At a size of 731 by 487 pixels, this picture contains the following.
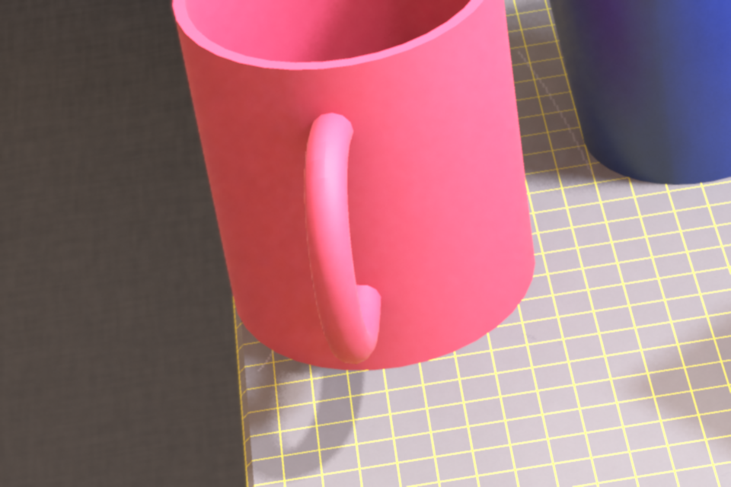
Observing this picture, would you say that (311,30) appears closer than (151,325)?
Yes

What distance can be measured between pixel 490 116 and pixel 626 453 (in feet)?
0.291

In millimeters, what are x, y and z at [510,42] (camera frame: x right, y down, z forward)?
(43, -60, 784)

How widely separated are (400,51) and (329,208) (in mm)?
43

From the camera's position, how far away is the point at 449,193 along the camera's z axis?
645 millimetres

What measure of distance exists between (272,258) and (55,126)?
131.0 centimetres

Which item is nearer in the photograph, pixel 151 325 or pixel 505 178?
pixel 505 178

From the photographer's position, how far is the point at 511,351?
668 millimetres

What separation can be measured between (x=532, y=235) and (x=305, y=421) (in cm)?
9.0

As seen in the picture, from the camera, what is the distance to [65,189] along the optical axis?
188.2 centimetres

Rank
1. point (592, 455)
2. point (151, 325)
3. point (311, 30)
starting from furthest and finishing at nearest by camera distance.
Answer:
point (151, 325)
point (311, 30)
point (592, 455)

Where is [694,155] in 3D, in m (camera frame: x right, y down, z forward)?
(0.088, -0.024, 0.708)

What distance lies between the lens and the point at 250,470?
0.646 m

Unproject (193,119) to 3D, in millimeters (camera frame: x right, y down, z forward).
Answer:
(-127, -91, 1931)

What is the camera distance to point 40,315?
176.6cm

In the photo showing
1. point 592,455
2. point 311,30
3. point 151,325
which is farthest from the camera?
point 151,325

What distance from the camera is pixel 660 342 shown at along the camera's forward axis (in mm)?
663

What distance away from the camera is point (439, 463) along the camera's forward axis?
63.8cm

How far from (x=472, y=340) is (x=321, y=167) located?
87 mm

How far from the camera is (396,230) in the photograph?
0.644 metres

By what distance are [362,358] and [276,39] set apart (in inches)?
4.16

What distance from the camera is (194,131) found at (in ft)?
6.296
